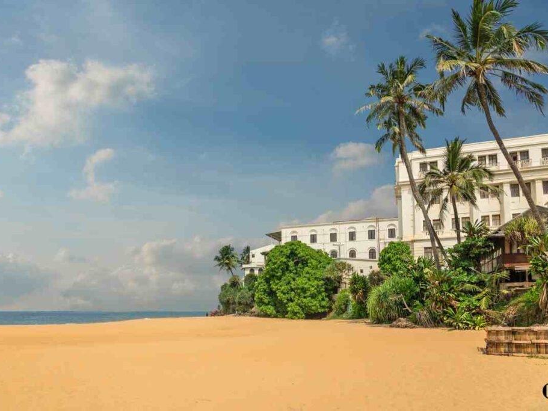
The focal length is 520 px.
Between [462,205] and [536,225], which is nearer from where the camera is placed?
[536,225]

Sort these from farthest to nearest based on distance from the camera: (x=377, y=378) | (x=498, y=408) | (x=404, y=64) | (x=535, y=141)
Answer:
(x=535, y=141), (x=404, y=64), (x=377, y=378), (x=498, y=408)

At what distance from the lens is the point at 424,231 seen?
59650 millimetres

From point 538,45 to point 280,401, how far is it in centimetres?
2467

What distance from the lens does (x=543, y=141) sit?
56.6m

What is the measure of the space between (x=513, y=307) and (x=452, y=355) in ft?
33.7

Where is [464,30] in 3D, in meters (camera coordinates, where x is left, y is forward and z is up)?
(-10.23, 28.36, 9.42)

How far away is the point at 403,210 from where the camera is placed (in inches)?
2418

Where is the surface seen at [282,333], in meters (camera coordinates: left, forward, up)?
(-0.43, 27.06, -6.64)

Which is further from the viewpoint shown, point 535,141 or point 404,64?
point 535,141

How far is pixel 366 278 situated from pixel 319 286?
9.42 meters

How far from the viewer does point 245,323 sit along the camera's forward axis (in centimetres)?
4199

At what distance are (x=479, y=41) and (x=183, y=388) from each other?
24550mm

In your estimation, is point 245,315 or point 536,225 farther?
point 245,315

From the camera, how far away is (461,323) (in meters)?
25.7

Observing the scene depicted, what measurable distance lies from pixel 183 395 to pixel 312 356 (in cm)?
658

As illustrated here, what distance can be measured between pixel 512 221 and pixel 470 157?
8.06m

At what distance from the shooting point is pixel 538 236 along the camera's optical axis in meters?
26.8

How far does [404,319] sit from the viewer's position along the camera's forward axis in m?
28.7

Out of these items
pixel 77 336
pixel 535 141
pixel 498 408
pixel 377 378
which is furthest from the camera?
pixel 535 141

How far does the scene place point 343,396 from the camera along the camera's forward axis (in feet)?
33.0

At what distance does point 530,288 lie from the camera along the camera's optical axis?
24714mm

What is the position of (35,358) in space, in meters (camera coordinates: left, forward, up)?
(7.07, 15.34, -4.55)
